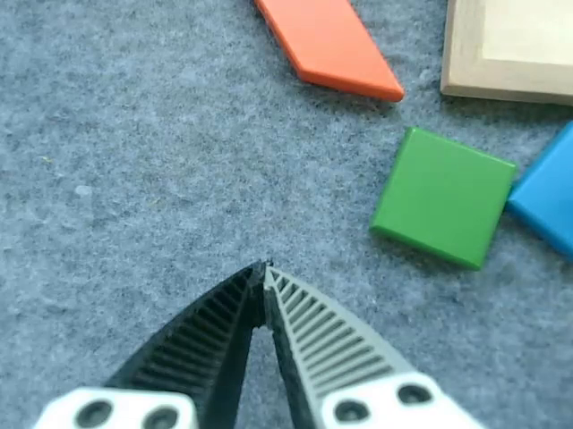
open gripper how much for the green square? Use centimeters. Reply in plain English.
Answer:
For the green square, the width is 3.5 centimetres.
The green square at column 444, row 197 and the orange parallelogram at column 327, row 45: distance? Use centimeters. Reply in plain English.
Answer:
The distance of the green square from the orange parallelogram is about 6.1 centimetres.
